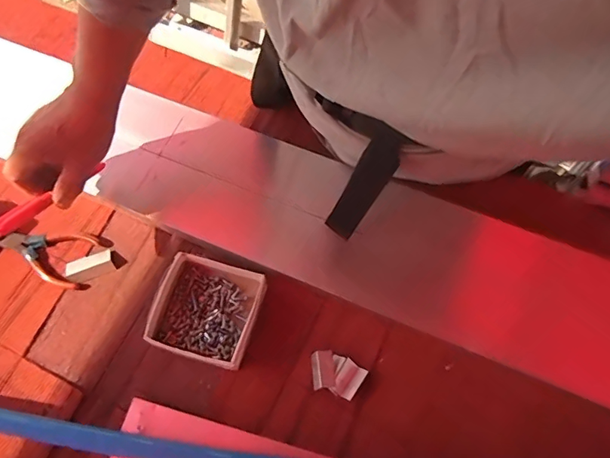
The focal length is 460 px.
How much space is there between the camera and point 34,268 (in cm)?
48.7

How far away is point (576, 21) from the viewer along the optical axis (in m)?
0.20

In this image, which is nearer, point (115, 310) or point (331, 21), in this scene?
point (331, 21)

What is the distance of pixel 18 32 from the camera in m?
0.62

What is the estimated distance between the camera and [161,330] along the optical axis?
0.47 metres

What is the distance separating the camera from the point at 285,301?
0.49 meters

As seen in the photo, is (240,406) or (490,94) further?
(240,406)

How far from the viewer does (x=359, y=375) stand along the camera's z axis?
461 millimetres

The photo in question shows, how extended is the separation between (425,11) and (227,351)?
0.35 m

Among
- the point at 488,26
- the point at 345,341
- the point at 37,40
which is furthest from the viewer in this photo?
the point at 37,40

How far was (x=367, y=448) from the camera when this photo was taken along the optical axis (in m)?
0.43

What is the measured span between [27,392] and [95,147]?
0.26m

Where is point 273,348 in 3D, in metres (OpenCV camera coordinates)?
(-0.034, 0.125, 0.474)

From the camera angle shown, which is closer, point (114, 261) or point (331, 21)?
point (331, 21)

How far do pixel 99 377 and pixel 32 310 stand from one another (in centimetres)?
10.7

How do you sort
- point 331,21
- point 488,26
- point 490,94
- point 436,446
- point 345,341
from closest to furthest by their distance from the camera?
1. point 488,26
2. point 490,94
3. point 331,21
4. point 436,446
5. point 345,341

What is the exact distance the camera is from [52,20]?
0.63 metres

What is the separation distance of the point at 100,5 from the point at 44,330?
0.33 m

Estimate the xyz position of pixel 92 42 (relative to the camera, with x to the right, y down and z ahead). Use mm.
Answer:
(-179, -156, 376)

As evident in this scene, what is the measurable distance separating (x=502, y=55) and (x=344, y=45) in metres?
0.10

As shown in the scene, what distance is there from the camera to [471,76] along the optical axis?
0.26 meters

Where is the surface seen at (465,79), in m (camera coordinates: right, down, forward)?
(0.092, -0.085, 0.266)

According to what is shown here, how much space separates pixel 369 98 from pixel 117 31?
23.0 centimetres
